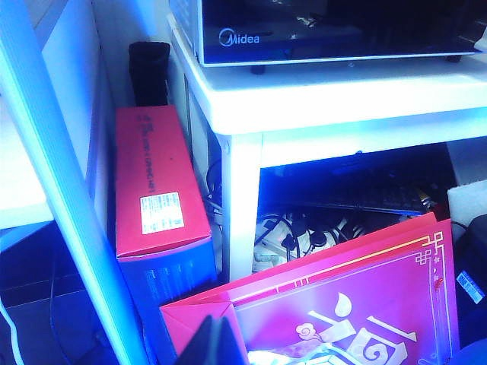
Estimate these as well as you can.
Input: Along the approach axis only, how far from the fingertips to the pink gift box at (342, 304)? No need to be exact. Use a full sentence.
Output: Along the gripper's pointing direction, the pink gift box at (342, 304) lies ahead of the fingertips by 274 mm.
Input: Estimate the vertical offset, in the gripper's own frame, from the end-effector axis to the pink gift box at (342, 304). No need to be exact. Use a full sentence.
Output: The up/down offset of the pink gift box at (342, 304) from the tool axis, in the end effector's frame, is 299 mm down.
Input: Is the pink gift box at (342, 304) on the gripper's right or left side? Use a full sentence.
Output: With the gripper as reference, the pink gift box at (342, 304) sits to the right.
